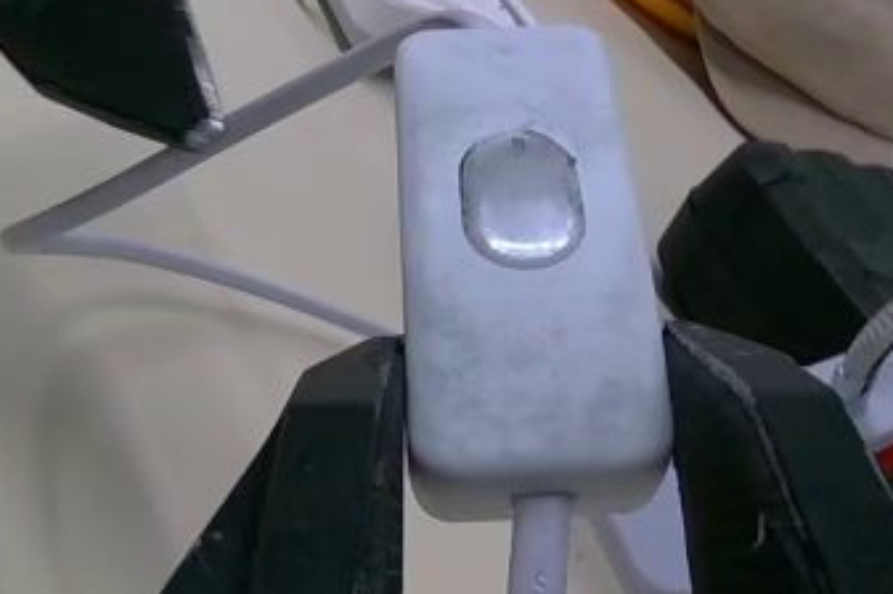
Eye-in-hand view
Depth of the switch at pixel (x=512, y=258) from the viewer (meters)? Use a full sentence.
Seen from the camera, the switch at pixel (x=512, y=258) lies at a depth of 0.100 m.
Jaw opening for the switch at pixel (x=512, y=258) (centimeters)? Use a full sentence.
The switch at pixel (x=512, y=258) has a width of 1.2 cm.
